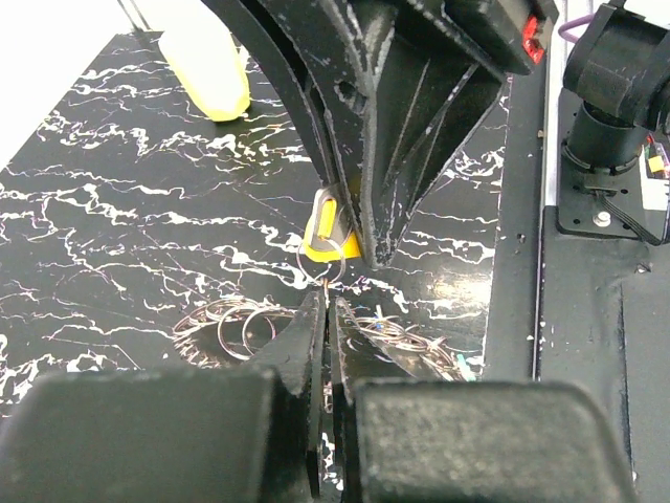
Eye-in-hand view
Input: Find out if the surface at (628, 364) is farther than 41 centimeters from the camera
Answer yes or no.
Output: no
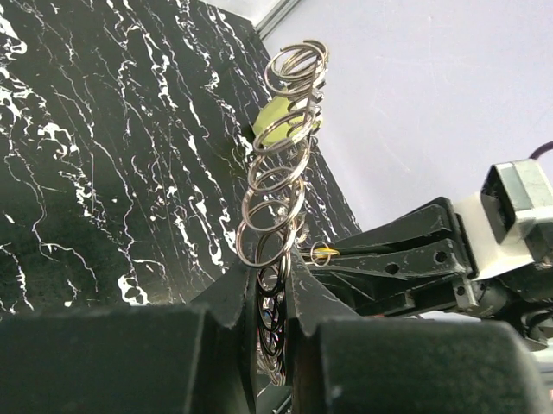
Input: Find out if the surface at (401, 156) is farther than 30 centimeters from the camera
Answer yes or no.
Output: yes
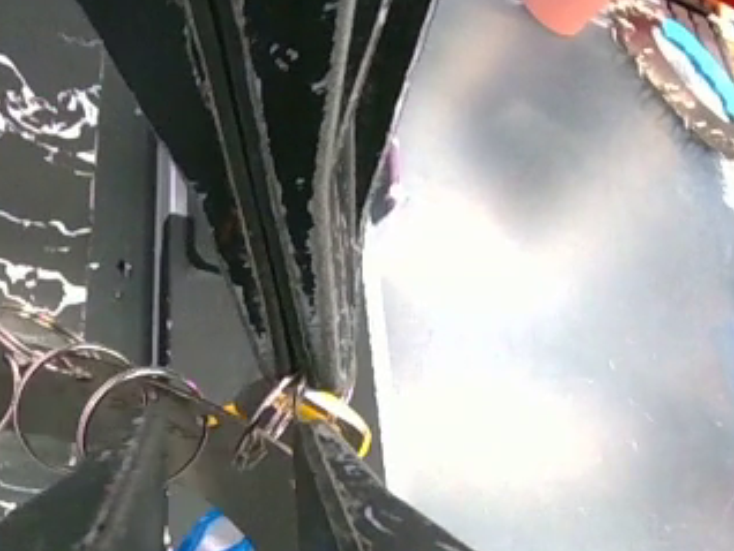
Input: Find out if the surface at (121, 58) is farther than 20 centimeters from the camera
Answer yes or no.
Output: no
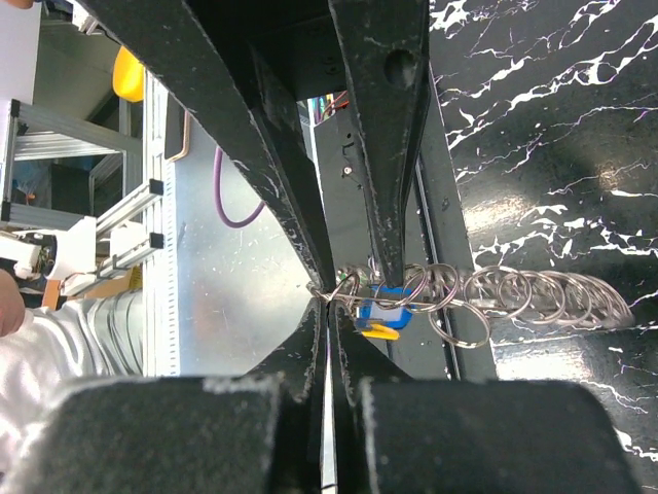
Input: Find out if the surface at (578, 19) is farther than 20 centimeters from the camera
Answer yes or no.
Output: yes
